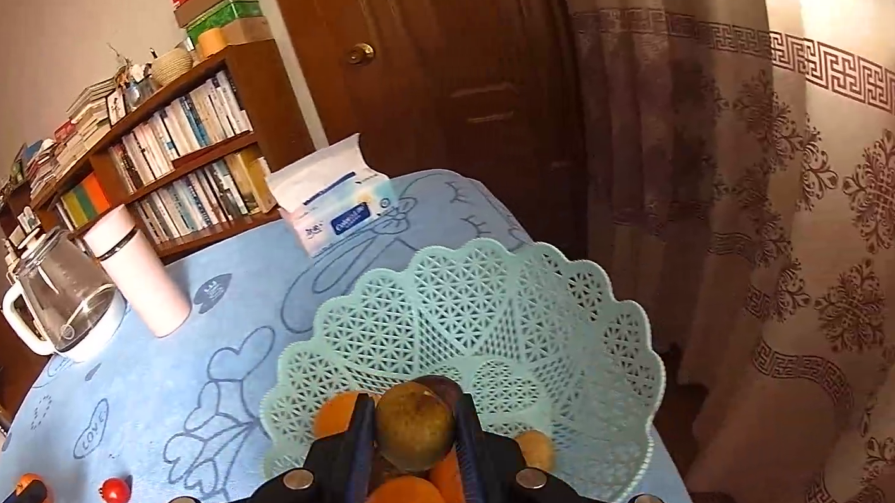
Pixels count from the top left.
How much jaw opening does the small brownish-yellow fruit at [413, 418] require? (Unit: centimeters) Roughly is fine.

approximately 3 cm

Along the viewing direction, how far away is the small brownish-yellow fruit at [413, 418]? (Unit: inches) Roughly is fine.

approximately 4 in

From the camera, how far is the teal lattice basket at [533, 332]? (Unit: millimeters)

approximately 243 mm

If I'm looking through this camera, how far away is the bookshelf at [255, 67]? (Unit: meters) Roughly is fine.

approximately 0.85 m

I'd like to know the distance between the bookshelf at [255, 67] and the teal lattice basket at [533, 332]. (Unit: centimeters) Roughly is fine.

approximately 104 cm

